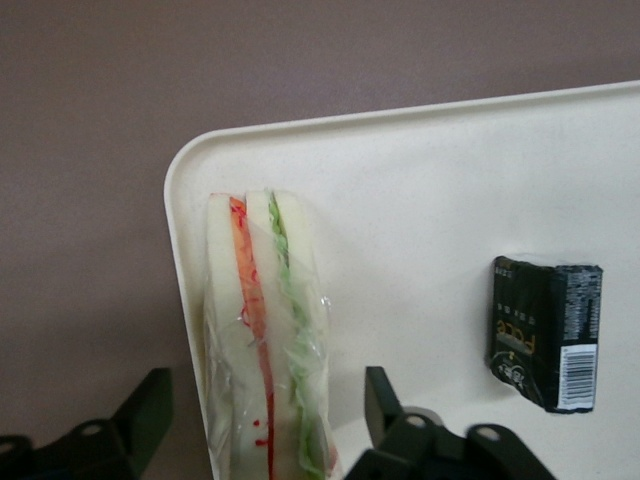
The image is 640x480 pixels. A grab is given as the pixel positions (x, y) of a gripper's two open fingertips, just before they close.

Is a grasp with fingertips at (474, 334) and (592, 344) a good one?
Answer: Yes

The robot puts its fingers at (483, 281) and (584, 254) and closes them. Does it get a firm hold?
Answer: Yes

